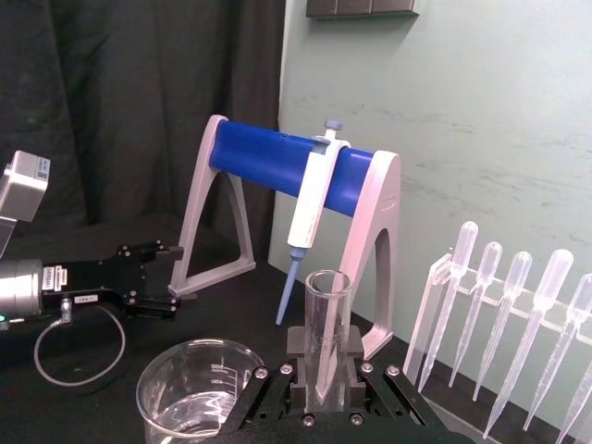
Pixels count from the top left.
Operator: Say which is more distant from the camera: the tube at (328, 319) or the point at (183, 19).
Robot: point at (183, 19)
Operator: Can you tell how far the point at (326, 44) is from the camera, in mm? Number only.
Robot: 856
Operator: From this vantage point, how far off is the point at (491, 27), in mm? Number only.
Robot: 617
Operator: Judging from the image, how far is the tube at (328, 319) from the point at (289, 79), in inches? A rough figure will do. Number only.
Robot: 36
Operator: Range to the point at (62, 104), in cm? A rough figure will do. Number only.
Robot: 68
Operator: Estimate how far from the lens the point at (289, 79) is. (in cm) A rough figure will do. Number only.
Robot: 96
